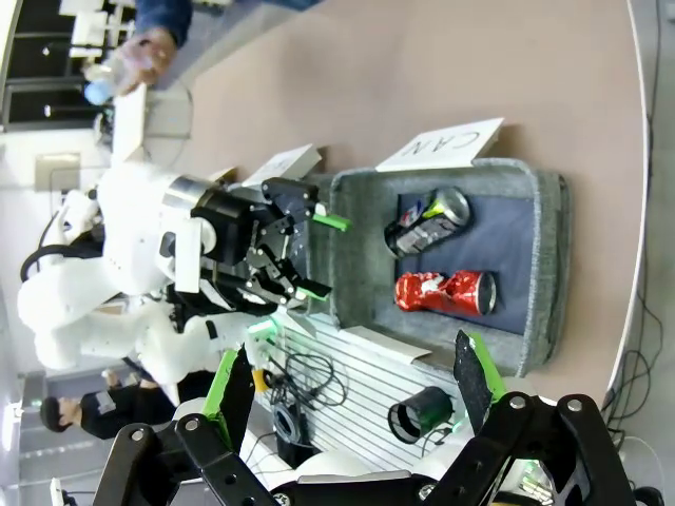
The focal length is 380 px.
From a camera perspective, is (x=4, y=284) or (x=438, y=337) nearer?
(x=438, y=337)

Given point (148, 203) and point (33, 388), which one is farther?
point (33, 388)

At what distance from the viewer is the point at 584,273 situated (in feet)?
1.173

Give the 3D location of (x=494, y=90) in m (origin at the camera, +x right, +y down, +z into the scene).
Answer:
(0.190, -0.206, 0.410)

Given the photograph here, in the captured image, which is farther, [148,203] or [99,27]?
[99,27]

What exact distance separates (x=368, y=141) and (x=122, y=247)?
391 mm

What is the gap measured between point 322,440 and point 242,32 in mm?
2671

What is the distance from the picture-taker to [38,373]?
4278 millimetres

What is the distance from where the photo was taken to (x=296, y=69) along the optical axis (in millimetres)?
699

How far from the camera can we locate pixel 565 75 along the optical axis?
337 mm

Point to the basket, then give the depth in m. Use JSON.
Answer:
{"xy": [548, 265], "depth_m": 0.326}

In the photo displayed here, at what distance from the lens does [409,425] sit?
66.8cm

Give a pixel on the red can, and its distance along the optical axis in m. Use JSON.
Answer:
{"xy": [443, 292], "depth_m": 0.452}

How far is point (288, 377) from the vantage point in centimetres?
107.4

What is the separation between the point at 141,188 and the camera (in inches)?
17.07

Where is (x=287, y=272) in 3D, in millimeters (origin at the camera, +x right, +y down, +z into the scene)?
(-59, 15, 449)

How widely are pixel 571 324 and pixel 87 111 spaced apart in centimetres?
608.4

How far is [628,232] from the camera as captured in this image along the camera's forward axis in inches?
12.36

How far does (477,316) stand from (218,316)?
82.8 cm
